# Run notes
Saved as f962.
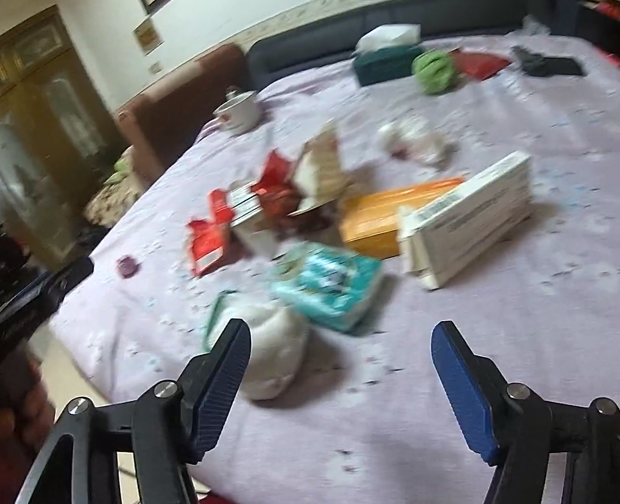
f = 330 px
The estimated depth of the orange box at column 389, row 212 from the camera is 24.6 cm.
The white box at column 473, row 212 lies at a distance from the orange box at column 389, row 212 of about 7.7 cm.
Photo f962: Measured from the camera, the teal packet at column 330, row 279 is 22.3 cm away.
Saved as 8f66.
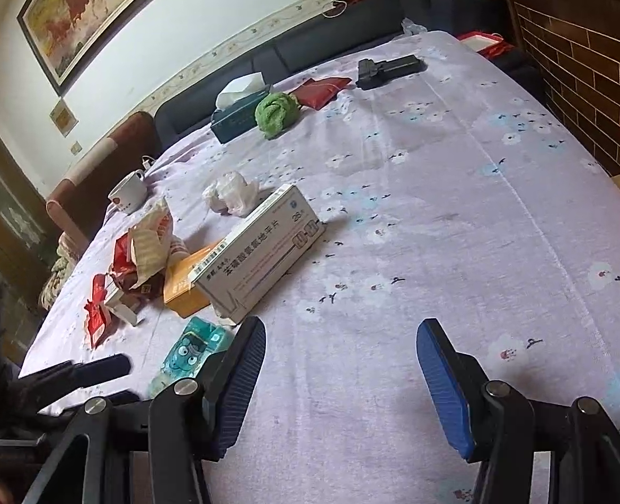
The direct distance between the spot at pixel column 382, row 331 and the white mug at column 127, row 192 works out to 65.8 cm.
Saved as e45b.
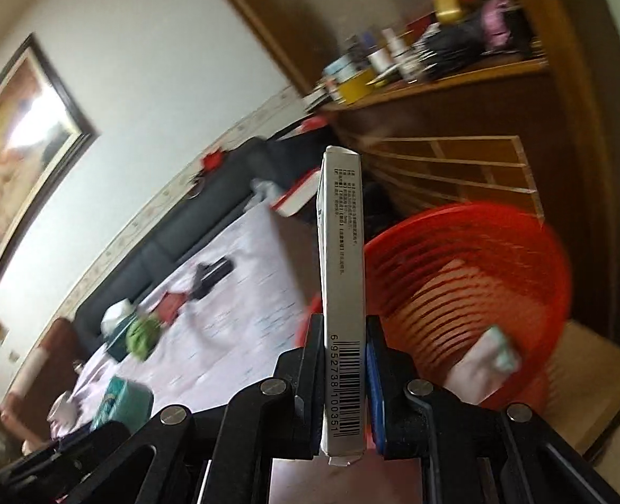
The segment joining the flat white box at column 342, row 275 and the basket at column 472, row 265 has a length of 22.9 cm.
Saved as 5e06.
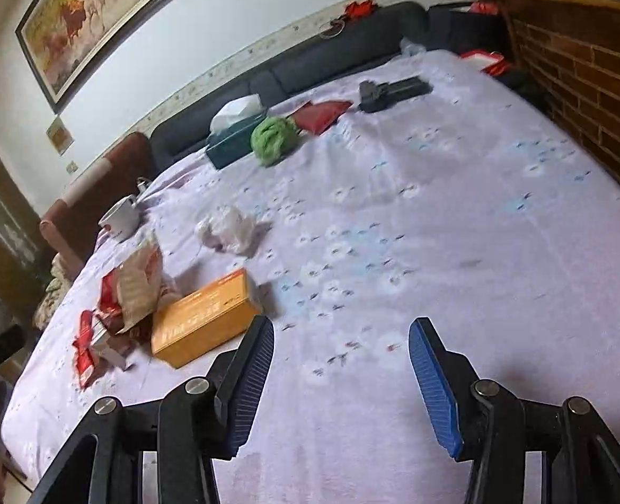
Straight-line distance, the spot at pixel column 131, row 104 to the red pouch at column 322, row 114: 206.6 cm.
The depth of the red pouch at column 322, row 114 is 52.8 cm.
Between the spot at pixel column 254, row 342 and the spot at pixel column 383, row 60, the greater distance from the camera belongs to the spot at pixel column 383, row 60.
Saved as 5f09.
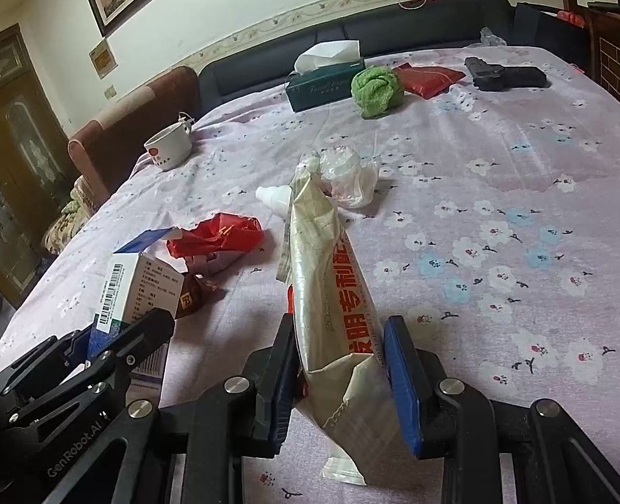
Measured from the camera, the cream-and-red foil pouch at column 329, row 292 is 10.2 cm away.
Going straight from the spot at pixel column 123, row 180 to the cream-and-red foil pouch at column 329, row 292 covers 183.7 cm.
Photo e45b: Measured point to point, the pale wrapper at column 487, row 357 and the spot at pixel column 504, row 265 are 9.7 cm apart.
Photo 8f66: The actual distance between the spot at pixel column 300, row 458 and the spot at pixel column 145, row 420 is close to 11.2 cm.
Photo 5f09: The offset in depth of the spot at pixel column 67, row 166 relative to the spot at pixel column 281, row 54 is 122.0 cm.
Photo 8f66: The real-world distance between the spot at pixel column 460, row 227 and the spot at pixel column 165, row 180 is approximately 65.0 cm.
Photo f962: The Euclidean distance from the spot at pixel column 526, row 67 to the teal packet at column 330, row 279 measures 50.7 cm.
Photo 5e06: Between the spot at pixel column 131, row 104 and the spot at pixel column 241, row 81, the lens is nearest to the spot at pixel column 241, row 81.
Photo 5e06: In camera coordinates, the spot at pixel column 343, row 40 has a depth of 133.5 cm.
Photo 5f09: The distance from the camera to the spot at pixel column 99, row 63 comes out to 203.0 cm.
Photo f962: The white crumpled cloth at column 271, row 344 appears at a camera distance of 18.5 cm.
